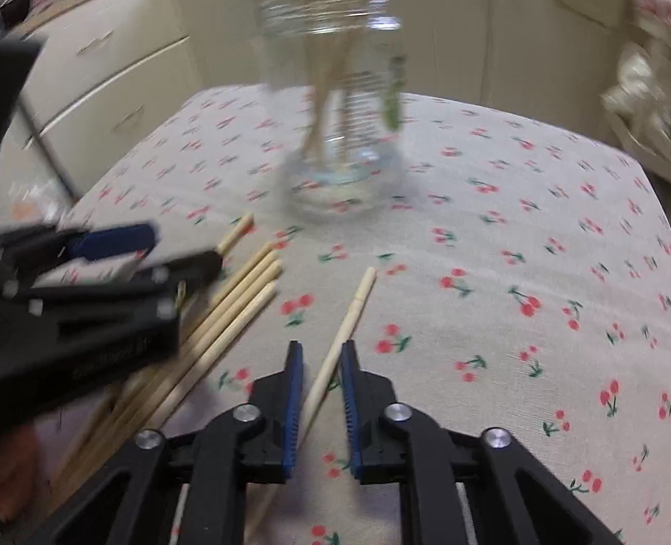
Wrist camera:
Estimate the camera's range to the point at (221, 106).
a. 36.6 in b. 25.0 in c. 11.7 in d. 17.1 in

c

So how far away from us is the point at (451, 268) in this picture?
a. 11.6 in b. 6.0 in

b

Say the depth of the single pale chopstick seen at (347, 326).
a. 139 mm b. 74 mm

a

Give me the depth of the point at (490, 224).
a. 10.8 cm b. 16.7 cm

b

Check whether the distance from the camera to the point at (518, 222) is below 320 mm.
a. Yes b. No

a

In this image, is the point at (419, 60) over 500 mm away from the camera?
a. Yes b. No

a

